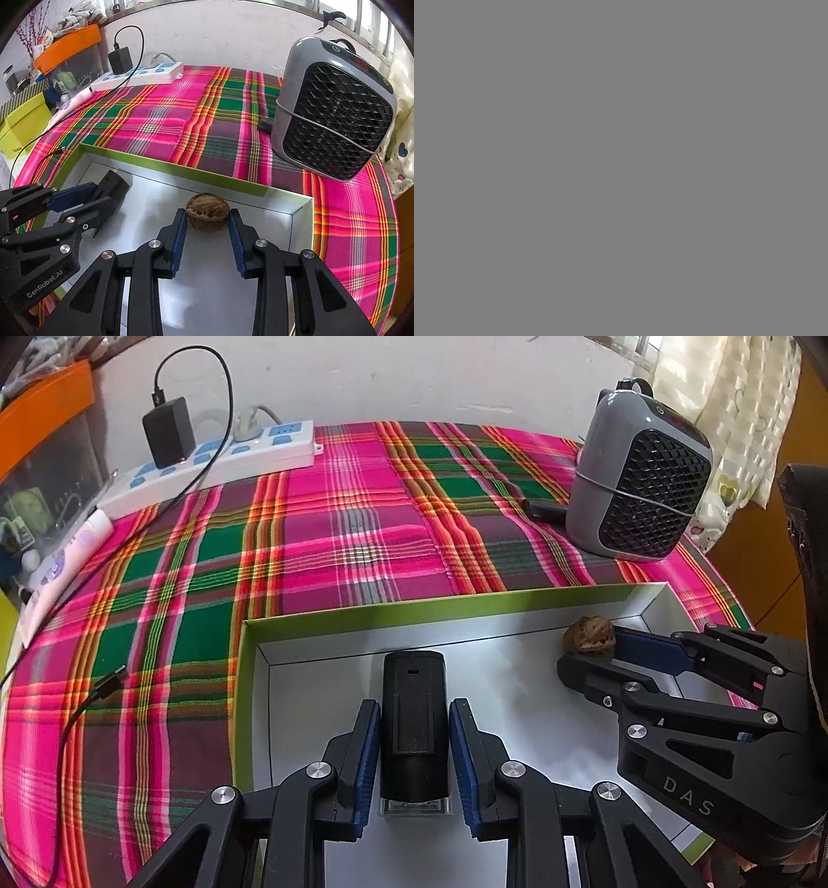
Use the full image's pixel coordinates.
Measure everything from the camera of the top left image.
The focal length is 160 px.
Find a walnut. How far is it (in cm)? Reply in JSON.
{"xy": [207, 211], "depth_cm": 10.6}
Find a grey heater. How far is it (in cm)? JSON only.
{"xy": [333, 124], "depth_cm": 9.2}
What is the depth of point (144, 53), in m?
0.37
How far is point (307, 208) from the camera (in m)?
0.10
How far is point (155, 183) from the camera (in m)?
0.14
